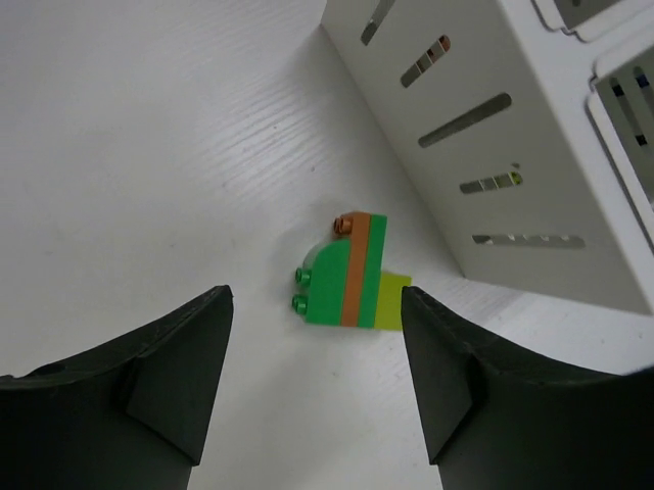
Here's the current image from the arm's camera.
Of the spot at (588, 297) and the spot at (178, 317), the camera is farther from the spot at (588, 297).
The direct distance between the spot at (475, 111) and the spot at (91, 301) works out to 218 millimetres.
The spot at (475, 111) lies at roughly 164 millimetres from the camera.
